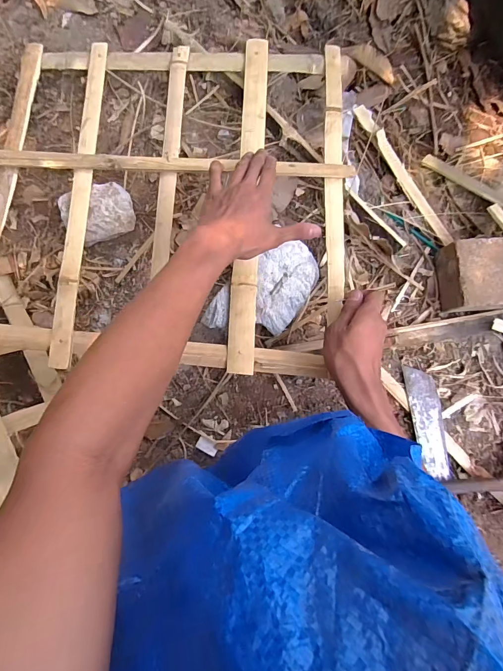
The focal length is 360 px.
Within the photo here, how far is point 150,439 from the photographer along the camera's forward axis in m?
0.536

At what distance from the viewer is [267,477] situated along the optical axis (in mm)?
267

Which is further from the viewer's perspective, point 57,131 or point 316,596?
point 57,131

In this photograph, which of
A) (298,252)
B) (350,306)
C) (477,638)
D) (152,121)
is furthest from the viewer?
(152,121)

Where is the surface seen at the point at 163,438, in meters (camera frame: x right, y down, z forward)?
(-0.135, 0.154, 0.539)

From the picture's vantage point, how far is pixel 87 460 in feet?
0.684

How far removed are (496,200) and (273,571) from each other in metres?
0.618

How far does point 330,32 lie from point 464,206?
380 mm

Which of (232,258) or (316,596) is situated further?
(232,258)

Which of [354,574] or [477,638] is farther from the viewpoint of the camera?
[354,574]

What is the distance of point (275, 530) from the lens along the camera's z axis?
0.530ft

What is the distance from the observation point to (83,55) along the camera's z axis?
54.3cm

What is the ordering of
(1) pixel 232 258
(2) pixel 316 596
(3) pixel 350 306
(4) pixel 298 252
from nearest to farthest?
1. (2) pixel 316 596
2. (1) pixel 232 258
3. (3) pixel 350 306
4. (4) pixel 298 252

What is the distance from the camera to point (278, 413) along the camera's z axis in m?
0.543

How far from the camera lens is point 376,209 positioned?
0.579 metres

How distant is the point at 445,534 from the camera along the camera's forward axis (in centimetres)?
15.3

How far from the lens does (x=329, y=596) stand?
0.459 feet

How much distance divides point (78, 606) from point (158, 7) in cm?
81.1

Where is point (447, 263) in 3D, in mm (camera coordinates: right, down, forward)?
(287, -107, 535)

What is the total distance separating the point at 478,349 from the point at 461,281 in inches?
4.83

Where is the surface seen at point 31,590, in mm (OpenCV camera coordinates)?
(-97, 112, 156)

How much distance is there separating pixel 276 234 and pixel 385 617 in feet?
1.191
